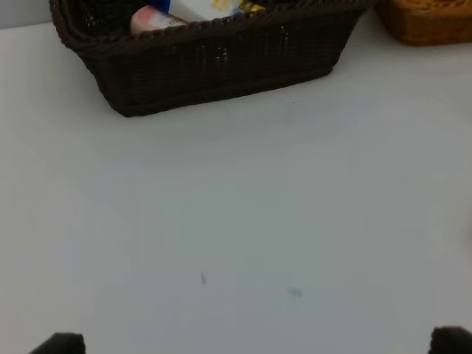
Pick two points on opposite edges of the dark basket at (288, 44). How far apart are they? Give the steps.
Real size ≈ 25.3 cm
Edges: (81, 58), (338, 58)
Apparent size = 338 - 81 = 257 px
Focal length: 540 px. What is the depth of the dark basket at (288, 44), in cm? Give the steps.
Distance from the camera = focal length · real size / apparent size = 540 · 25.3 / 257 = 53.2 cm
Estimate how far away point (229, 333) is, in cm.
40.2
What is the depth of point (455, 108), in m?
0.55
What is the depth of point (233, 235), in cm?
45.4
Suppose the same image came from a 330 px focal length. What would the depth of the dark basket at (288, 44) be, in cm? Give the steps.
Distance from the camera = focal length · real size / apparent size = 330 · 25.3 / 257 = 32.5 cm
